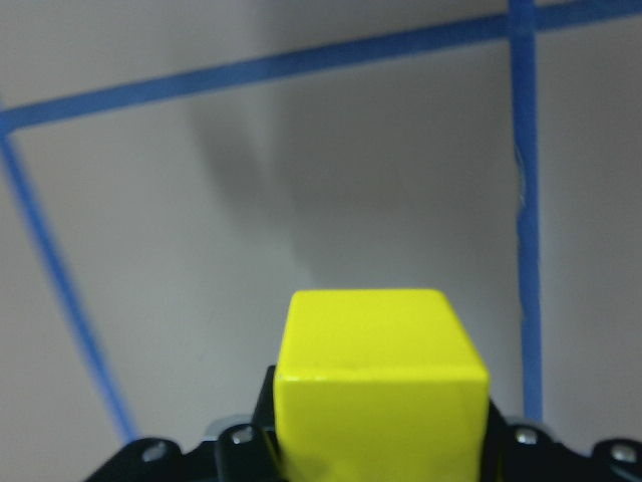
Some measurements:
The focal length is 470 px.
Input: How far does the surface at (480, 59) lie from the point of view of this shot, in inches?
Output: 7.9
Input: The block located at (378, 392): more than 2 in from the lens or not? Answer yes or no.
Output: Yes
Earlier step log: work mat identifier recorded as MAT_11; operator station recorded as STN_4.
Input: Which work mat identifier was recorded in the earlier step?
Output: The recorded work mat identifier was MAT_11.
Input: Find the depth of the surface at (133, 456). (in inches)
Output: 4.0
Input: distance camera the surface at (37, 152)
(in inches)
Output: 9.0
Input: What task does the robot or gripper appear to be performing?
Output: Picking up or placing a block
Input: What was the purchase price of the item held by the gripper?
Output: The photo cannot show this
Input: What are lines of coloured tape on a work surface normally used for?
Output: They are normally used to mark out areas or boundaries.
